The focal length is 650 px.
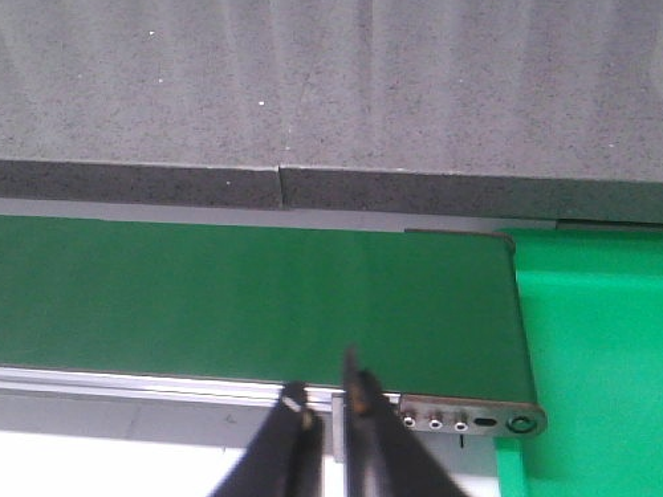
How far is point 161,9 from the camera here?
0.822 metres

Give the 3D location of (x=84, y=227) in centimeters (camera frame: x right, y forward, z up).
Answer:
(-19.0, 49.9, 1.6)

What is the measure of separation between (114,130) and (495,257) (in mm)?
349

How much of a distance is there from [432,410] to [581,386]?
14.8 cm

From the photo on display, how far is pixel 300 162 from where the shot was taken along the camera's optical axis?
531 millimetres

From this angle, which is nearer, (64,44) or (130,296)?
(130,296)

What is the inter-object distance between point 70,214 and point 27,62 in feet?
0.769

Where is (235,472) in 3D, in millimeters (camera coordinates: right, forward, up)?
(-12, 83, -28)

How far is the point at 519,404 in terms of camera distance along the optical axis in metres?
0.368

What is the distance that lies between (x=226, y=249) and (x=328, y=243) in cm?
7.5

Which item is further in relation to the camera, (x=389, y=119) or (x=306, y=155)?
(x=389, y=119)

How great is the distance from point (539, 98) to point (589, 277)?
17.6 centimetres

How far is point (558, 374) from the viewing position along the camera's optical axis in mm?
473

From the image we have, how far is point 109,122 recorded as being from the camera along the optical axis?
0.592 meters

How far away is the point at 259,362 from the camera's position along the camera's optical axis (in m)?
0.395

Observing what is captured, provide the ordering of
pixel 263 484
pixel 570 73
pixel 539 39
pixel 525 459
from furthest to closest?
pixel 539 39, pixel 570 73, pixel 525 459, pixel 263 484

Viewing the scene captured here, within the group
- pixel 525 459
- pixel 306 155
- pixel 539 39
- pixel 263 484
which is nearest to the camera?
pixel 263 484

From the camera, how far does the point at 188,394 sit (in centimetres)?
39.0

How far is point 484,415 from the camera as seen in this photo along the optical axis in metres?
0.371

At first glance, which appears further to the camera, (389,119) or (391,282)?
(389,119)

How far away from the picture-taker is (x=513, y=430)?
376mm

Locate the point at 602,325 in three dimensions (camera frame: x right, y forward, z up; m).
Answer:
(0.208, 0.508, -0.059)

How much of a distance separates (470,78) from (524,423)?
386mm
